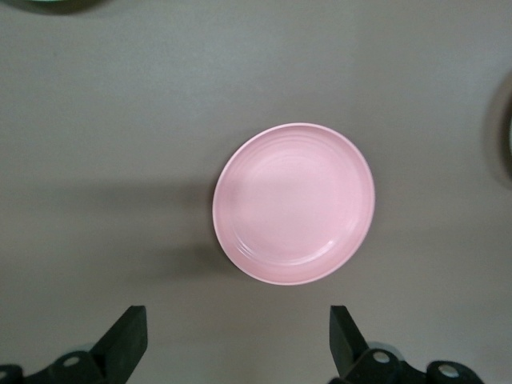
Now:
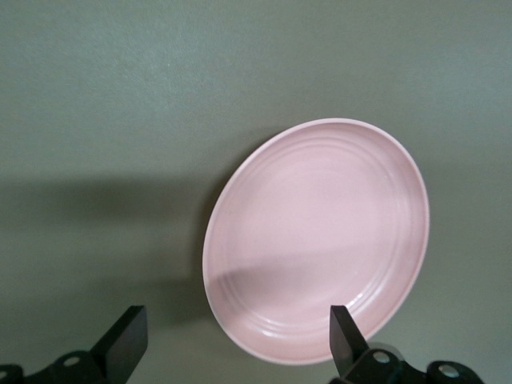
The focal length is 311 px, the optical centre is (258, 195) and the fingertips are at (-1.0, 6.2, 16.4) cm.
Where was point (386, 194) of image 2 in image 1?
[343, 174]
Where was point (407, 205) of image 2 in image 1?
[359, 182]
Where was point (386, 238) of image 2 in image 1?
[345, 205]
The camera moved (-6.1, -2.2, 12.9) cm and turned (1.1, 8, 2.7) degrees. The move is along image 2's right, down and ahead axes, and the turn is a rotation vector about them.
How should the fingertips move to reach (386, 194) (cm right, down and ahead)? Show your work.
Match in image 1: (343, 174)
Lens distortion: small
Corrected for the turn = (343, 174) rotated by (-1.1, -8, -2.7) degrees = (297, 178)
Shift in x = 297 - 386 = -89 px
Pixels from centre = 297 - 258 = 39 px
Depth = (focal length · move right - pixels from centre · move ahead) / shift = (311 · (-6.1) - 39 · 12.9) / (-89) = (-1897.1 - 503.1) / (-89) = -2400.2 / (-89) = 27.0 cm
Right of the camera = (x - centre x) · depth / focal length = (386 - 258) · 27.0 / 311 = 11.1 cm
Down from the camera = (y - centre y) · depth / focal length = (194 - 195) · 27.0 / 311 = -0.1 cm
From the fingertips = (right, down, depth) - fingertips = (11.1, -0.1, 27.0) - (-1.0, 6.2, 16.4) = (12.1, -6.3, 10.6) cm
Between the fingers? no
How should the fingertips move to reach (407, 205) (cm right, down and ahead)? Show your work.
Match in image 1: (359, 182)
Lens distortion: small
Corrected for the turn = (359, 182) rotated by (-1.1, -8, -2.7) degrees = (312, 185)
Shift in x = 312 - 407 = -95 px
Pixels from centre = 312 - 258 = 54 px
Depth = (focal length · move right - pixels from centre · move ahead) / shift = (311 · (-6.1) - 54 · 12.9) / (-95) = (-1897.1 - 696.6) / (-95) = -2593.7 / (-95) = 27.3 cm
Right of the camera = (x - centre x) · depth / focal length = (407 - 258) · 27.3 / 311 = 13.1 cm
Down from the camera = (y - centre y) · depth / focal length = (205 - 195) · 27.3 / 311 = 0.9 cm
From the fingertips = (right, down, depth) - fingertips = (13.1, 0.9, 27.3) - (-1.0, 6.2, 16.4) = (14.1, -5.3, 10.9) cm
Between the fingers? no
